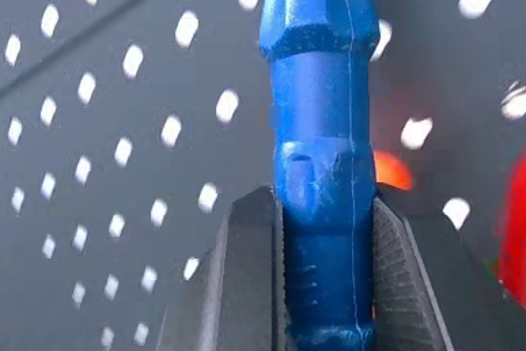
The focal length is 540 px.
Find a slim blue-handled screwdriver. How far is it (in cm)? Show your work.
Pixel: (321, 165)
Edges: (275, 180), (374, 180)
Size in the image = 374 - 275 = 99 px
Actual size ≈ 1.7 cm
Depth = focal length × actual size / size in the image = 540 × 1.7 / 99 = 9.3 cm
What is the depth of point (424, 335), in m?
0.064
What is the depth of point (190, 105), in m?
0.164
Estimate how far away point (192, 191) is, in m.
0.175
